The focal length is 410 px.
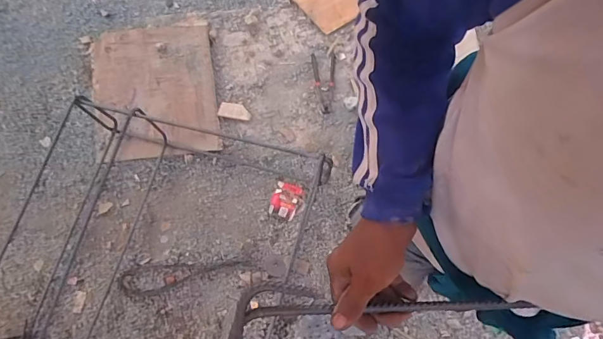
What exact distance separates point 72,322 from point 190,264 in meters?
0.37

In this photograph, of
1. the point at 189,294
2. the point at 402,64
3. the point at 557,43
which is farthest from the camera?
the point at 189,294

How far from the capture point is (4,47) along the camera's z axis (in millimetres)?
1372

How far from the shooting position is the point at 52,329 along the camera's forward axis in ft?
3.92

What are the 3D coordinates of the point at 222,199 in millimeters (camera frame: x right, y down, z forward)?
(-253, 96, 1320)

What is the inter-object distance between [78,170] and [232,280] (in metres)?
0.60

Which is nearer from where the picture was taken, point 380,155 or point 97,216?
point 380,155

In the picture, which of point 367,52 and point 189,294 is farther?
point 189,294

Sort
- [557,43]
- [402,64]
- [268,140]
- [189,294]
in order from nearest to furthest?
[557,43] → [402,64] → [189,294] → [268,140]

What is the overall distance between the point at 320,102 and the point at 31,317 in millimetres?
1099

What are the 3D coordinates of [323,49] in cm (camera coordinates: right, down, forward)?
(7.8, -42.9, 147.4)

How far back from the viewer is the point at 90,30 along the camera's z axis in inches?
55.70

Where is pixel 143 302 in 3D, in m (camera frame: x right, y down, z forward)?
(-0.467, 0.394, 1.218)

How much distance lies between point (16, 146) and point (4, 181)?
11.4 centimetres

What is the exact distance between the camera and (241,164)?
4.420 feet

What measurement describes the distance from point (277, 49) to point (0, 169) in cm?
97.8

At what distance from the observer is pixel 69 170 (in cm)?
129.9

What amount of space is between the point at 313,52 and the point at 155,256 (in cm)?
86.5

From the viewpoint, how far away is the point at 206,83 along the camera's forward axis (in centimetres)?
139.8

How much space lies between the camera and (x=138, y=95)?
1.34 m

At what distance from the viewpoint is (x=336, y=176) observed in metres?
1.35

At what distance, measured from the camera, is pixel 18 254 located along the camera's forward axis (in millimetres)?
1229
